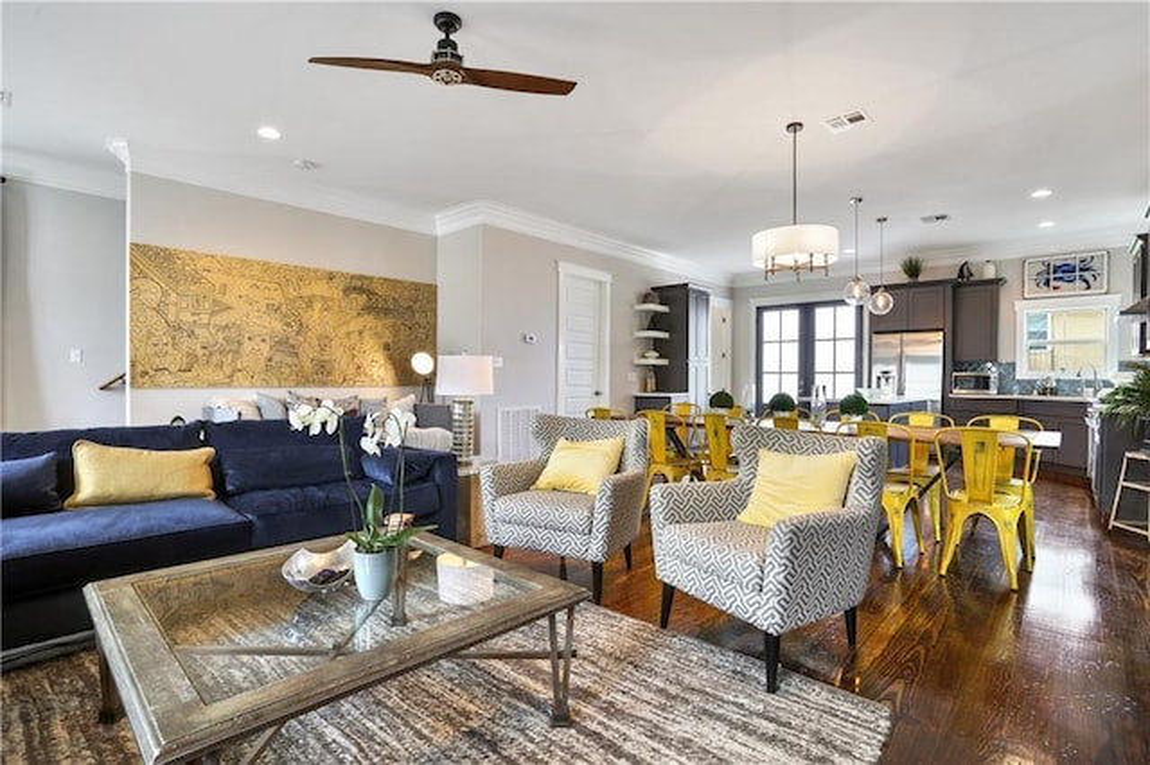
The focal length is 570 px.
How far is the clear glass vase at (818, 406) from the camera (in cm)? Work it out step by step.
Endpoints: (819, 383), (819, 429)
Physical span ≈ 30.9 cm
Span in pixels = 429 − 383 = 46 px
Distance from the camera = focal length × physical span ÷ span in pixels = 570 × 30.9 ÷ 46 = 382.9 cm
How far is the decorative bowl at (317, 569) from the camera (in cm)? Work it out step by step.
Endpoints: (281, 575), (353, 562)
Physical span ≈ 24.3 cm
Span in pixels = √((353 − 281)² + (575 − 562)²) = 73 px
Distance from the camera = focal length × physical span ÷ span in pixels = 570 × 24.3 ÷ 73 = 189.7 cm
